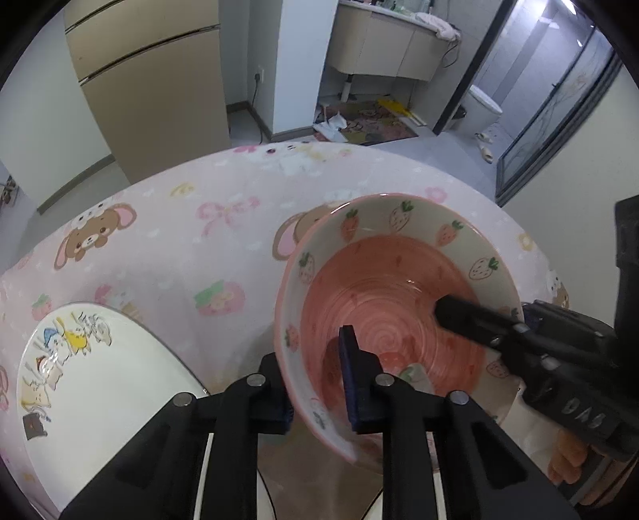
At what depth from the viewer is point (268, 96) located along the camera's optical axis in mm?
989

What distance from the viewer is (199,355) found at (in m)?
0.12

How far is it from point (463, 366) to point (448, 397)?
6.7 centimetres

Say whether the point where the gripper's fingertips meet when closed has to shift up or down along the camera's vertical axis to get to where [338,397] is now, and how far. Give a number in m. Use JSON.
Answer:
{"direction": "down", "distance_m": 0.028}

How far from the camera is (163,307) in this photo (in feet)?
0.42

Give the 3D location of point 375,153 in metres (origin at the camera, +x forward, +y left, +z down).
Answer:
(0.211, -0.053, -0.111)

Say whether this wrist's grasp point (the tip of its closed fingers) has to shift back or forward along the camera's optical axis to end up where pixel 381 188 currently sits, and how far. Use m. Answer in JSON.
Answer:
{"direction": "forward", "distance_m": 0.061}

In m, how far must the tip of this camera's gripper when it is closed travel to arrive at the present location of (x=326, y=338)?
0.008

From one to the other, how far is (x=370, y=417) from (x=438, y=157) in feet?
5.86

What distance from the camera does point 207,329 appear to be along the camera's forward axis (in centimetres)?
12.8

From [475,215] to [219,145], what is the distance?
1110 mm

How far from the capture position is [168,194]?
0.525ft

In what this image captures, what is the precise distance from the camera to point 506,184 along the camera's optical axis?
131.1 centimetres

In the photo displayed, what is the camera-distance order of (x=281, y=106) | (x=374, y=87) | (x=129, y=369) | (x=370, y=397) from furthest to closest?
(x=374, y=87), (x=281, y=106), (x=129, y=369), (x=370, y=397)

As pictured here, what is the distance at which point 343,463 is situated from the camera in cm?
10.9

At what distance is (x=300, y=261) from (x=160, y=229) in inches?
4.90

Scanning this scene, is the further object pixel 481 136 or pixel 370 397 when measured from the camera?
pixel 481 136

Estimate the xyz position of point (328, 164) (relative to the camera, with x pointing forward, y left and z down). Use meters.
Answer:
(0.194, -0.008, -0.088)

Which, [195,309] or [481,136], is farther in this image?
[481,136]

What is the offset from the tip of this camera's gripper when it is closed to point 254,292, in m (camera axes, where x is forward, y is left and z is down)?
(0.011, 0.038, -0.021)

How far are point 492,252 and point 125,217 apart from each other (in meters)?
0.25

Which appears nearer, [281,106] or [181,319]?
[181,319]

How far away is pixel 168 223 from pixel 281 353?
0.14 metres

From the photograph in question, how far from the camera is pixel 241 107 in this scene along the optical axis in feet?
4.25

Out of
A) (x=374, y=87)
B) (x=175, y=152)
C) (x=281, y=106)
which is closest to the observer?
(x=175, y=152)

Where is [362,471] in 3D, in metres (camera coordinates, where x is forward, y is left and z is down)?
(0.107, -0.026, 0.119)

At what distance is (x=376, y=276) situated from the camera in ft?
0.45
